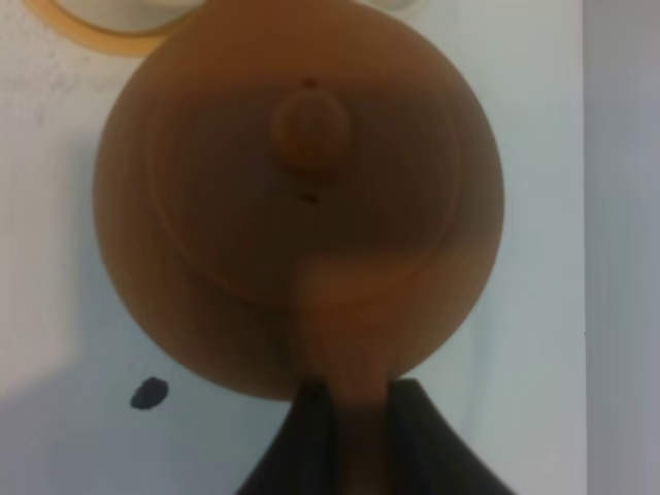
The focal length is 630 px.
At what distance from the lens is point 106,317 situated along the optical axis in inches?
7.78

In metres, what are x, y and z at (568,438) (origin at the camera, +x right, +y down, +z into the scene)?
(0.135, 0.108, 0.362)

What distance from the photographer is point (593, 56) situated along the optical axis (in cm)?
38.0

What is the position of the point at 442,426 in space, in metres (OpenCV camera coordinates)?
(0.017, 0.027, 0.095)

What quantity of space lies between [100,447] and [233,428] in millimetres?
48

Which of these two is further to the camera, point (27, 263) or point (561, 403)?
point (561, 403)

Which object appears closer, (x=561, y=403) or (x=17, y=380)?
(x=17, y=380)

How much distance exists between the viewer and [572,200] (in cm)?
33.7

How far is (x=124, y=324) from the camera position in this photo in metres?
0.201

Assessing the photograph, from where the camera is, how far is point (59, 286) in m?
0.189

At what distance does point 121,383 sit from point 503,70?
0.219 m

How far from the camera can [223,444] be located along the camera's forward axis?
229mm

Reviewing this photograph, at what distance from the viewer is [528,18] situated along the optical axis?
11.91 inches

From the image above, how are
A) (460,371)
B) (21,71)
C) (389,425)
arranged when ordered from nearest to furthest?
(389,425) < (21,71) < (460,371)

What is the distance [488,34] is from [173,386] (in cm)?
20.7

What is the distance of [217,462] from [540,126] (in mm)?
221

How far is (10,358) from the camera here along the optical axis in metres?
0.181

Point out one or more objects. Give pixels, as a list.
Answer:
- brown teapot [300, 197]
